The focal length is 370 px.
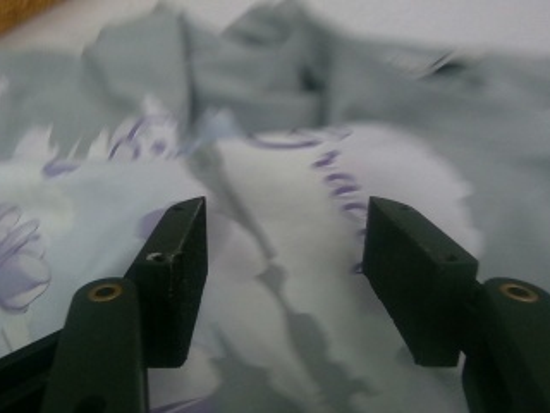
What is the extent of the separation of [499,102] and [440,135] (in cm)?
3.3

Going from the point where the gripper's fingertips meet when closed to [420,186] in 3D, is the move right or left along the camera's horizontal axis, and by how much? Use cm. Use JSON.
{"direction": "right", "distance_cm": 4.7}

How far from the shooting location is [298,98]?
193 mm

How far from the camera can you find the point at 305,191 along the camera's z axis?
0.399 ft

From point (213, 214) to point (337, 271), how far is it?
0.042 meters

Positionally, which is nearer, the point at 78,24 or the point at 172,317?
the point at 172,317

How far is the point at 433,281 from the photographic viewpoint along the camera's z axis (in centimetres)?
7.2

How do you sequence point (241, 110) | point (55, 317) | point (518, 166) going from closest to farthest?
point (55, 317) < point (518, 166) < point (241, 110)

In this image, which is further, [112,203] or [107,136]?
[107,136]

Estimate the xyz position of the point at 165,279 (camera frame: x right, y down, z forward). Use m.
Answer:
(-0.021, 0.014, 0.069)

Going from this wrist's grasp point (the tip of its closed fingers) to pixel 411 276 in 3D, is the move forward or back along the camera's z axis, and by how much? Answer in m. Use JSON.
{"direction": "back", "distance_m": 0.033}

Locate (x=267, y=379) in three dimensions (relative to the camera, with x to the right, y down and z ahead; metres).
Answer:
(-0.002, 0.043, 0.093)

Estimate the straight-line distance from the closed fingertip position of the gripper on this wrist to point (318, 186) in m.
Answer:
0.020

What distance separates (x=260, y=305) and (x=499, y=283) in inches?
2.22

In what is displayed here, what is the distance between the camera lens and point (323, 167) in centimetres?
12.7

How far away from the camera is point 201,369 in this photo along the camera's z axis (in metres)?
0.092

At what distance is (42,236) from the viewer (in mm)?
110

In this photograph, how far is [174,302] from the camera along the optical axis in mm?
71

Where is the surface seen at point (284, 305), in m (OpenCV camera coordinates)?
(0.002, 0.027, 0.102)

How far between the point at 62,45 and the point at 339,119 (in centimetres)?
25.2

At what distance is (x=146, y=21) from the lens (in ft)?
0.655

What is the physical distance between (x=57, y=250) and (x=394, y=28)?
224mm

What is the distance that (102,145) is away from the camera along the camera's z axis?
0.164 meters

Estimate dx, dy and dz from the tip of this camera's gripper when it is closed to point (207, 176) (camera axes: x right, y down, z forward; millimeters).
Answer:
(-25, -17, 16)

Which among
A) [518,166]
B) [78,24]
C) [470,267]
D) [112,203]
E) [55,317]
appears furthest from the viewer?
[78,24]

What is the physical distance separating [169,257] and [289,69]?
157mm

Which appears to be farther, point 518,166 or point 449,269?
point 518,166
